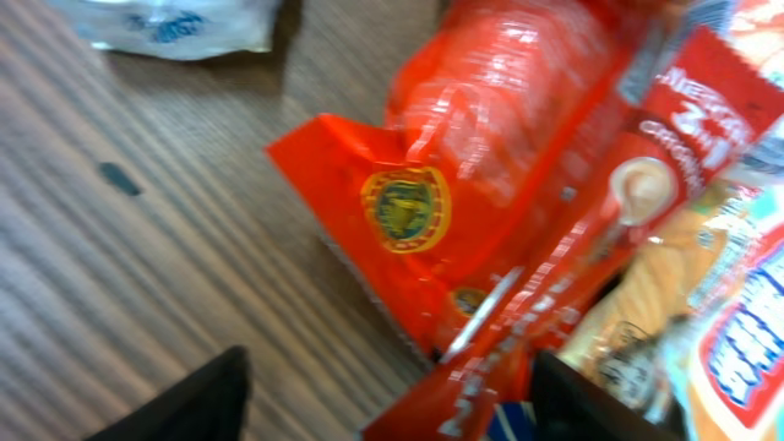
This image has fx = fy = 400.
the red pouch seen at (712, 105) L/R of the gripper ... right
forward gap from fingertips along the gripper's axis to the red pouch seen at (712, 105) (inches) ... 1.2
